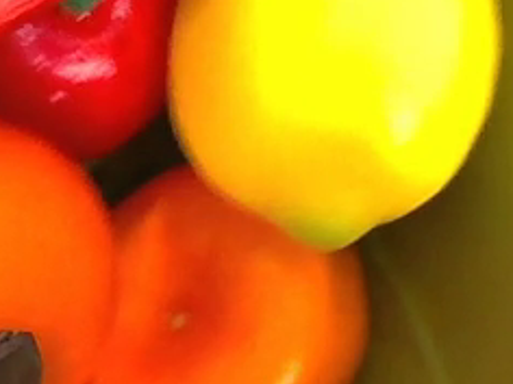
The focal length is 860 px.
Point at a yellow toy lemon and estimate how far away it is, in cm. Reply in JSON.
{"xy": [338, 29], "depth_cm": 15.0}
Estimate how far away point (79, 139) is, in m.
0.179
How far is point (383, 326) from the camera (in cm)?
21.4
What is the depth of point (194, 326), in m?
0.192
